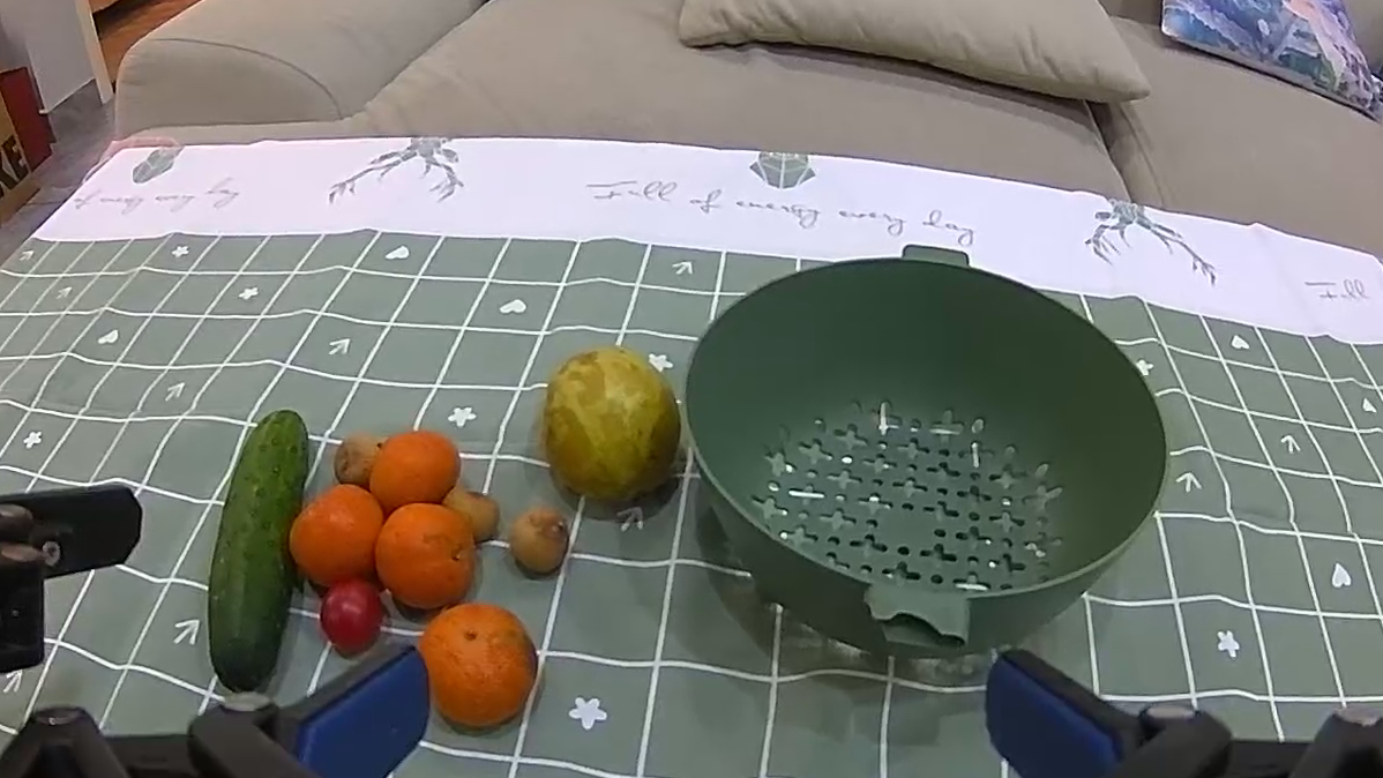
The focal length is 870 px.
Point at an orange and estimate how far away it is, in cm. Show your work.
Pixel: (476, 649)
Edges: (466, 605), (496, 725)
Span in the image = sqrt((496 - 466)^2 + (725 - 605)^2) = 124 px
Physical span ≈ 4.6 cm
Distance from the camera = focal length * physical span / span in the image = 870 * 4.6 / 124 = 32.3 cm
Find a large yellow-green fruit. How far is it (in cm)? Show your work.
Pixel: (610, 409)
Edges: (611, 348), (611, 501)
Span in the image = 501 - 348 = 153 px
Physical span ≈ 6.7 cm
Distance from the camera = focal length * physical span / span in the image = 870 * 6.7 / 153 = 38.1 cm
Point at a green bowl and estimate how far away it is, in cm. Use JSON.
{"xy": [925, 450], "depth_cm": 42.2}
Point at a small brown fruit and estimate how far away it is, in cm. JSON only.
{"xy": [539, 535], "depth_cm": 35.5}
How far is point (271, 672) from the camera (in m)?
0.316
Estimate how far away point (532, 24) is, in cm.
83.1
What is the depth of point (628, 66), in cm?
74.4
